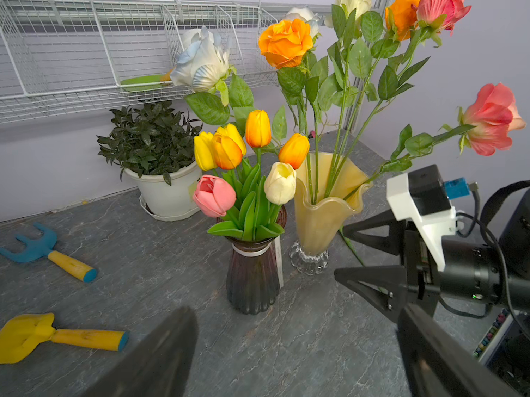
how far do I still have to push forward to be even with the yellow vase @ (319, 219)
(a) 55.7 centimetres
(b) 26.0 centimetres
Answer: (b) 26.0 centimetres
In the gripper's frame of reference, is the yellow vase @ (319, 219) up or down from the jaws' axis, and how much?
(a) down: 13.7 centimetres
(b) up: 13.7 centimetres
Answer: (a) down: 13.7 centimetres
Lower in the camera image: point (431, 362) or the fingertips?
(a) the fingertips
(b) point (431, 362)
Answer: (b) point (431, 362)
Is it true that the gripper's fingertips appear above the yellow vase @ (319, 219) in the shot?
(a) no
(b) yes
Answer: (a) no
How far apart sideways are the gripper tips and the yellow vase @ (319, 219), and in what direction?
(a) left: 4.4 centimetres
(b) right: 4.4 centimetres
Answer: (b) right: 4.4 centimetres
